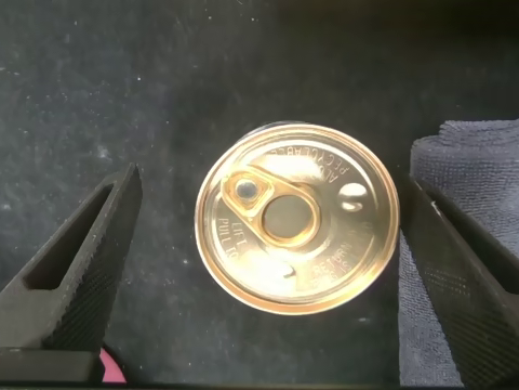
- how wide would u say the short tin at [297, 217] is
- 6.5 centimetres.
- how far away is the short tin at [297, 217] from the camera in this shot
- 11.3 centimetres.
